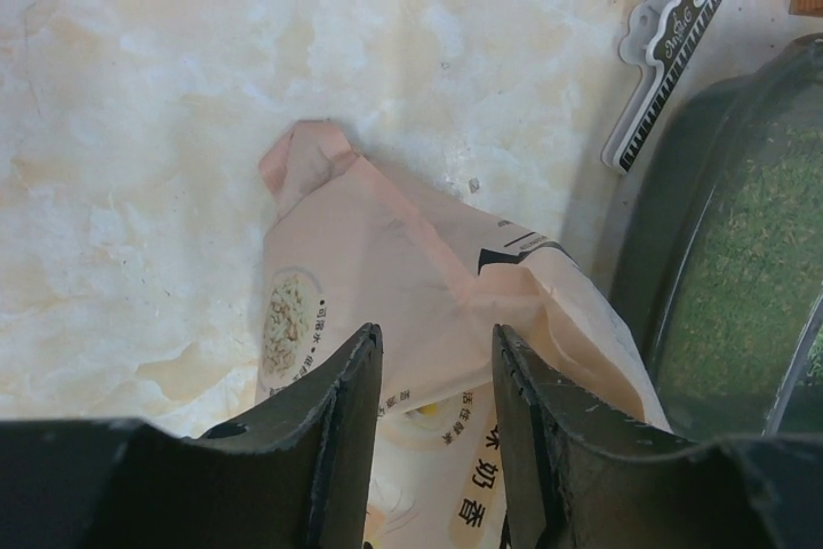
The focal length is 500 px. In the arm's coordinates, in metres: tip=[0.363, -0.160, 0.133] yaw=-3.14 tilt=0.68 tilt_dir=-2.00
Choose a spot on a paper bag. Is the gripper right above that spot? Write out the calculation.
Paper bag: at (390, 256)
Spot straight below the gripper: (409, 306)
Offset right in the picture ≈ -0.003 m
Offset up in the picture ≈ 0.014 m
Picture right, in the arm's axes = (cos(yaw), sin(yaw)) = (cos(-3.14), sin(-3.14)) = (-1.000, -0.002)
Picture up, in the arm's axes = (-sin(yaw), cos(yaw)) = (0.002, -1.000)
Move = offset right * picture right + offset up * picture up = -0.003 * (-1.000, -0.002) + 0.014 * (0.002, -1.000) = (0.003, -0.014) m
Goal = tip + move = (0.363, -0.160) + (0.003, -0.014) = (0.366, -0.174) m
Distance to move = sqrt(0.003^2 + (-0.014)^2) = 0.014 m
Lined up (within 0.02 m)? 0.014 < 0.02, so yes
